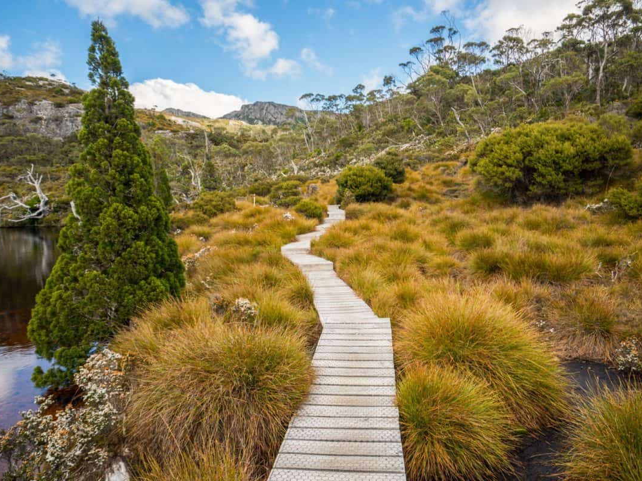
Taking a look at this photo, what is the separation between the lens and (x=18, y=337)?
7408 millimetres

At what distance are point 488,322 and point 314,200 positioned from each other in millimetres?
14087

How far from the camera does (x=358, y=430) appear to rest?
271 centimetres

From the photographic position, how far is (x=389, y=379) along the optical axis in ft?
11.0

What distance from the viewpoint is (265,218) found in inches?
508

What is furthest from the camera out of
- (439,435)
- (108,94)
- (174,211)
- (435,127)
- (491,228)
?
(435,127)

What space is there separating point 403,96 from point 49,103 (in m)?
78.6

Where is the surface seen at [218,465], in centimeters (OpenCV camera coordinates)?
(-75, 166, 241)

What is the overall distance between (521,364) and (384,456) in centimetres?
193

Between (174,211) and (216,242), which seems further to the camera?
(174,211)

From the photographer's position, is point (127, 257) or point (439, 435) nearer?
point (439, 435)

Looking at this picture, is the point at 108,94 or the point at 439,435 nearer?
the point at 439,435

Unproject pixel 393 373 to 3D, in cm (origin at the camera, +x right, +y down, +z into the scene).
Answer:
(79, 144, 345)

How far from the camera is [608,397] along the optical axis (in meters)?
2.67

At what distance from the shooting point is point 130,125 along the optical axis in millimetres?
5559

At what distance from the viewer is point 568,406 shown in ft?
10.7

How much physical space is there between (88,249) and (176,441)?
381 cm

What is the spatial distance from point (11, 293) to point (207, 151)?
149 ft

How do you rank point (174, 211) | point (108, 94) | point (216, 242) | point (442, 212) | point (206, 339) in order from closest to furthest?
point (206, 339)
point (108, 94)
point (216, 242)
point (442, 212)
point (174, 211)

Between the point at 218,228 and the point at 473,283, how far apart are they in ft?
34.6

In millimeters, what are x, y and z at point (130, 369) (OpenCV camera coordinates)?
(-2309, 1575, 4030)

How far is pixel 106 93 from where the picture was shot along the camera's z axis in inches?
216

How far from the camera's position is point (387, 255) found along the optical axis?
24.2 ft
